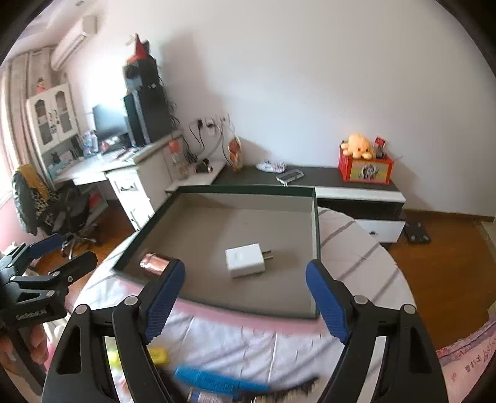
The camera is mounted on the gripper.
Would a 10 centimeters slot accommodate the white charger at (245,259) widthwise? Yep
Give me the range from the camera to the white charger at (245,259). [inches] 10.1
